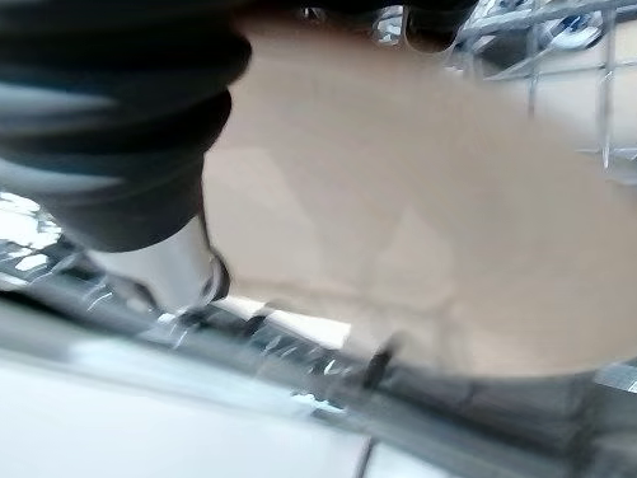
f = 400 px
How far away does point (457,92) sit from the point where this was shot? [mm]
103 millimeters.
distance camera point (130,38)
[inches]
1.8 inches.
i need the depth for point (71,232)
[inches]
2.9 inches.
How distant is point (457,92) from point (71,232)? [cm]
9.3 centimeters.
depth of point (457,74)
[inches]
3.9 inches.
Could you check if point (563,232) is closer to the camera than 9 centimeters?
No.
